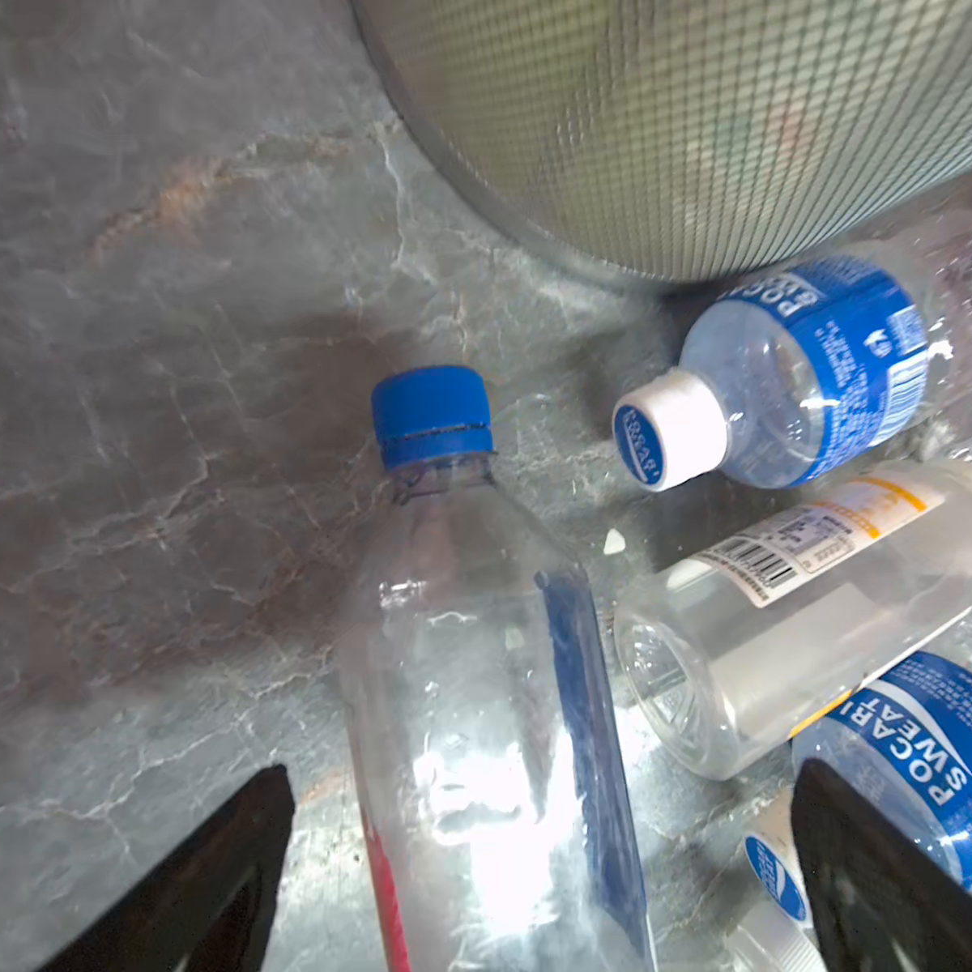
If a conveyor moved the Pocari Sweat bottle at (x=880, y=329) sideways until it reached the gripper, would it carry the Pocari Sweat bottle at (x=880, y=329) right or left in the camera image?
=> left
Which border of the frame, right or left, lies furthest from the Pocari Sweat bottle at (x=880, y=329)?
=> left
